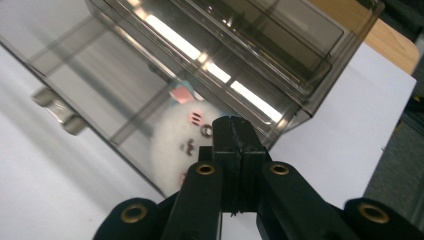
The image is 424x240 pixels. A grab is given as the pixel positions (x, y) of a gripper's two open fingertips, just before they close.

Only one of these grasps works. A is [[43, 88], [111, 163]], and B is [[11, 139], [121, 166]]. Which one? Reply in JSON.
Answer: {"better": "A", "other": "slips"}

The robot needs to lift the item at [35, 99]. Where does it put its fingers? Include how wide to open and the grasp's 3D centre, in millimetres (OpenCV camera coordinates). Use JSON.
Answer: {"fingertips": [[57, 140], [98, 107]], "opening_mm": 34, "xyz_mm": [-94, 3, 153]}

